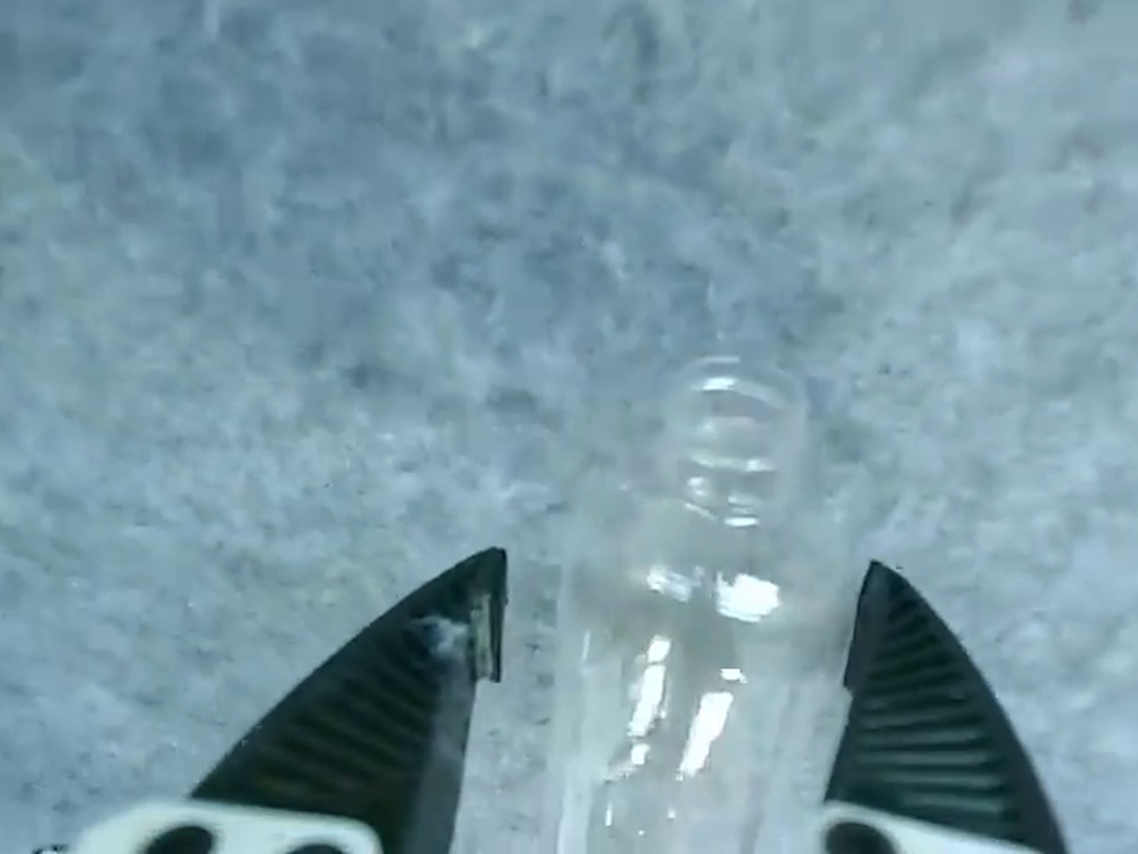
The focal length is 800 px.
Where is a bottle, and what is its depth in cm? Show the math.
Pixel: (697, 630)
Endpoints: (561, 600), (836, 615)
Span in pixels = √((836 − 561)² + (615 − 600)²) = 275 px
True span ≈ 4.8 cm
Distance from the camera = focal length × true span / span in pixels = 800 × 4.8 / 275 = 14.0 cm
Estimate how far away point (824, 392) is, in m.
0.122
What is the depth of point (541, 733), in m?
0.170
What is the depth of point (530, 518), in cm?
14.2
